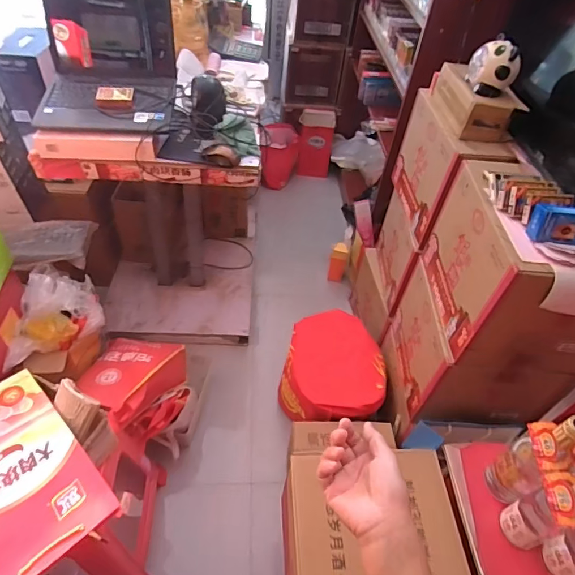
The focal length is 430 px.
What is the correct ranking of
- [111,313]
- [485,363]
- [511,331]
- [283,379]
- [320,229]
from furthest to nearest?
1. [320,229]
2. [111,313]
3. [283,379]
4. [485,363]
5. [511,331]

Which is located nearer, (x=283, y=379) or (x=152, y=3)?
(x=152, y=3)

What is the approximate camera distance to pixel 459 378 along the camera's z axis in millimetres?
1061

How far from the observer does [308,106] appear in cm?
259.4

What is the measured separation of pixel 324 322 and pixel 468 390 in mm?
502

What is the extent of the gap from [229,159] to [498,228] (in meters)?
0.684

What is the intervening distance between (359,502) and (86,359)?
1134mm

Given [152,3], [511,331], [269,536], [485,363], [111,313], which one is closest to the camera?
[511,331]

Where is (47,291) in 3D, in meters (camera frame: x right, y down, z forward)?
(-0.665, 0.010, 1.199)

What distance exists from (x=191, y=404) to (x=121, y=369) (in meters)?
0.269

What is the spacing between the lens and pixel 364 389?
1.359 meters

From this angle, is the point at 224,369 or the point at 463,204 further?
the point at 224,369

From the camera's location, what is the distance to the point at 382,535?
0.376 meters

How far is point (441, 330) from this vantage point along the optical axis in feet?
3.564

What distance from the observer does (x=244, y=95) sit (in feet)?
4.559

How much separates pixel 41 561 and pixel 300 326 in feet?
3.067

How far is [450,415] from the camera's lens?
1.197m

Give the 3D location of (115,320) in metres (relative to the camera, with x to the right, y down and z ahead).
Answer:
(-0.677, 0.130, 1.698)

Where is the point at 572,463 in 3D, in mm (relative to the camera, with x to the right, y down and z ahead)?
(473, 292, 717)

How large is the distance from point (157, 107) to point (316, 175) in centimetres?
153.4

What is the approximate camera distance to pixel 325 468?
17.28 inches

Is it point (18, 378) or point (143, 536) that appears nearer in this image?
point (18, 378)

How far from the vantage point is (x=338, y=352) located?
140.9 cm
